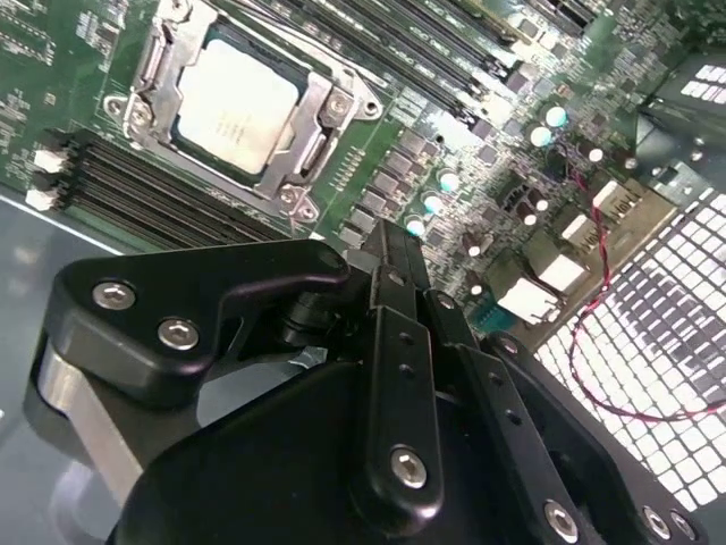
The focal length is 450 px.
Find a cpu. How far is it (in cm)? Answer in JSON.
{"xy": [237, 108], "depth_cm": 18.5}
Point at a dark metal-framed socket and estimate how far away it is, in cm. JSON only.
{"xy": [296, 169], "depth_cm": 19.9}
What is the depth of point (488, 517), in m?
0.069
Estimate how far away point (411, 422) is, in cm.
7.1
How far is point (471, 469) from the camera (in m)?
0.077
